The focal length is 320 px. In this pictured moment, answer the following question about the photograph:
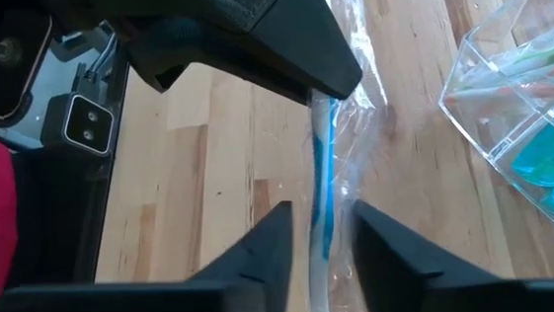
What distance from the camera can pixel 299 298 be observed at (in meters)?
0.221

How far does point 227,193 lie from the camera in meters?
0.265

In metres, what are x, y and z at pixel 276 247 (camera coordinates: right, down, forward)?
(0.000, 0.020, 0.070)

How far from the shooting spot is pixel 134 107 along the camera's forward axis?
1.058 feet

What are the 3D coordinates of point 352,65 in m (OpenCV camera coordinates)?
(0.023, -0.028, 0.097)

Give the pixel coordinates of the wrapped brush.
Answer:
[320,211]

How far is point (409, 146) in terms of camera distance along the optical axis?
23.8 cm

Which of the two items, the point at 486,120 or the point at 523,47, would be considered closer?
the point at 523,47

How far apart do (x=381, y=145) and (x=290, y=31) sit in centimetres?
17.6

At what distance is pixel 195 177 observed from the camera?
278mm

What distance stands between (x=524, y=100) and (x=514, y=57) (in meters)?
0.026

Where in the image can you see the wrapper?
(353, 147)

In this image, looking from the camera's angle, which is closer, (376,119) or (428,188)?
(428,188)

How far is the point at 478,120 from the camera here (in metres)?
0.226

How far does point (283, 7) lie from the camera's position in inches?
3.41

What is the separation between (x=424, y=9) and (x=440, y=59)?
0.054m

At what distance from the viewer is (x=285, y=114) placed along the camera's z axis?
27.5 centimetres

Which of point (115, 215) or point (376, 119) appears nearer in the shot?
point (376, 119)

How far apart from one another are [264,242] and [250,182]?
0.190 meters
